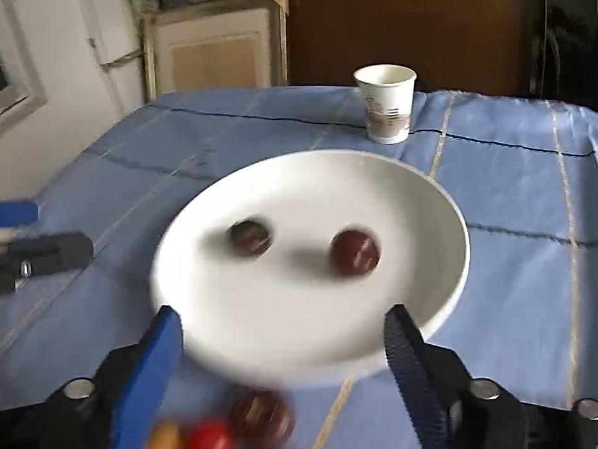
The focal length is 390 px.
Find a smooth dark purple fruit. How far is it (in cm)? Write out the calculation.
Location: (353, 254)
Endpoints: (329, 252), (379, 252)
Size in the image = 379 - 329 = 50 px
Actual size ~ 3.8 cm
Distance from the camera = focal length * actual size / size in the image = 390 * 3.8 / 50 = 29.6 cm
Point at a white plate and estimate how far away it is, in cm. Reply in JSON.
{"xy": [276, 319], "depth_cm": 28.7}
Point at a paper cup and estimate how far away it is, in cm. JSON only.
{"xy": [385, 87], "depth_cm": 41.4}
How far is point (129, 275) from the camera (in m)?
0.359
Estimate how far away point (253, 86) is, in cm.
136.2
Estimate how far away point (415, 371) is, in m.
0.090
